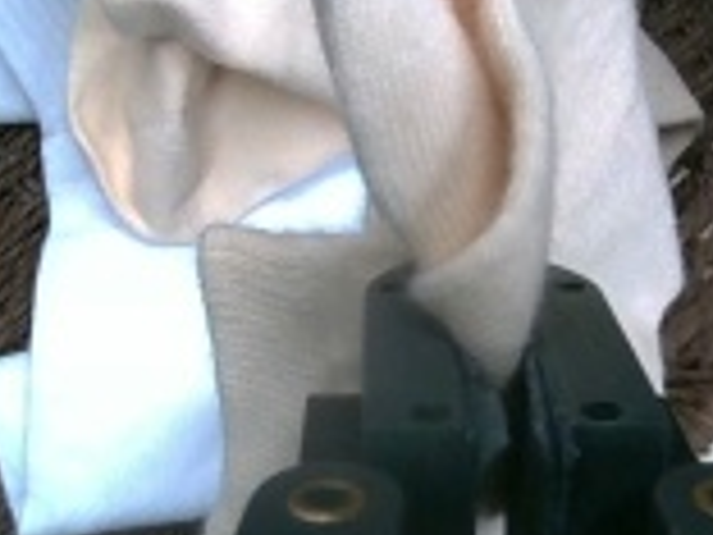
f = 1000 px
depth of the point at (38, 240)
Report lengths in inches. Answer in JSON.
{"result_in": 10.0}

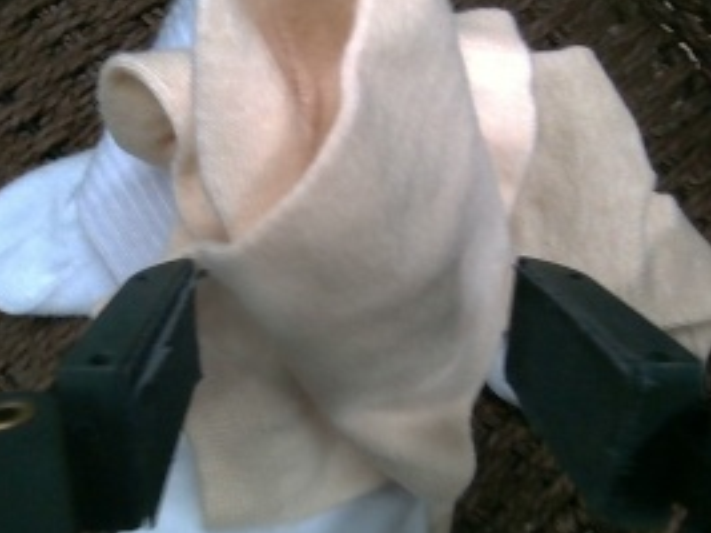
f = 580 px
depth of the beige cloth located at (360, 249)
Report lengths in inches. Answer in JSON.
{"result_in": 2.9}

